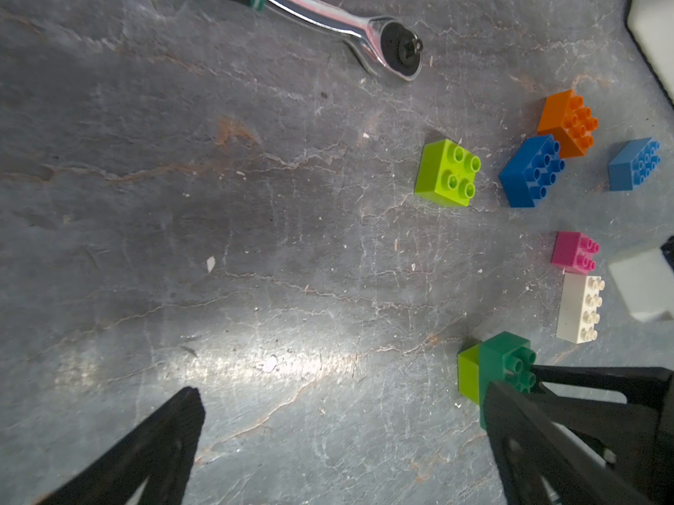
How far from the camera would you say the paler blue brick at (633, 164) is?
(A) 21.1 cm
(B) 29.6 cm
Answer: (B)
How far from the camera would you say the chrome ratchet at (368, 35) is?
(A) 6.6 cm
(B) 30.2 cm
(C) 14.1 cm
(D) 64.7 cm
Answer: (C)
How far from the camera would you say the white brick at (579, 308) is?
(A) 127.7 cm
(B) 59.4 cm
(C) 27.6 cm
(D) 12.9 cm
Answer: (C)
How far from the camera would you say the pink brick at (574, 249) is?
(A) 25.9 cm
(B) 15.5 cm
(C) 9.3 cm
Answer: (A)
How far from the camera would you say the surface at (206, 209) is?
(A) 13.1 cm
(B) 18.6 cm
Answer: (A)
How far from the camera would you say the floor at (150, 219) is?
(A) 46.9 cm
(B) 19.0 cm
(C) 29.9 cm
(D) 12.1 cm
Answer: (D)
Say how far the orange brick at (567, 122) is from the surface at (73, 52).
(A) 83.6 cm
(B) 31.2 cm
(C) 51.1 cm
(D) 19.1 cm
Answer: (B)
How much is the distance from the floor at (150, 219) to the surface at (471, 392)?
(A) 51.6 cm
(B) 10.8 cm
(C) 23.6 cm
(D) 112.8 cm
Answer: (C)
